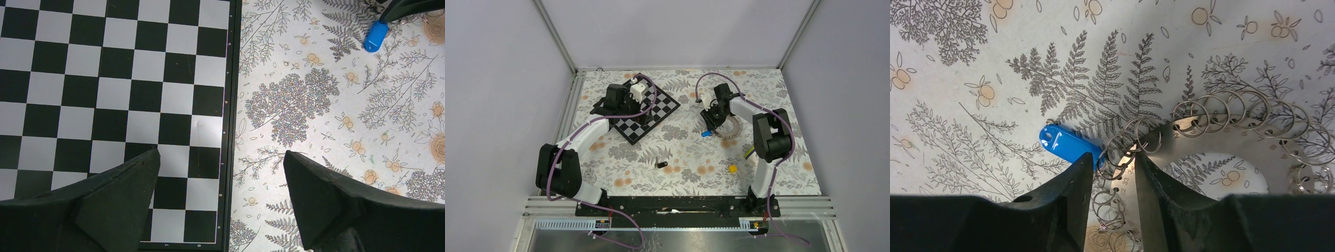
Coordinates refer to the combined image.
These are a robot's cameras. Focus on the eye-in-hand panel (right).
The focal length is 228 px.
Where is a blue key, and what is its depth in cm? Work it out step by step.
Pixel: (1066, 143)
Edges: (1040, 131), (1103, 163)
Size in pixels = sqrt((1103 - 1040)^2 + (163 - 131)^2) = 71 px
Actual size ≈ 4.9 cm
Distance = focal length * actual size / size in pixels = 228 * 4.9 / 71 = 15.7 cm
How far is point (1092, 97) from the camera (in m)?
0.145
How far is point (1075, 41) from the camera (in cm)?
13.2
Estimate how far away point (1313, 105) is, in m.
0.130
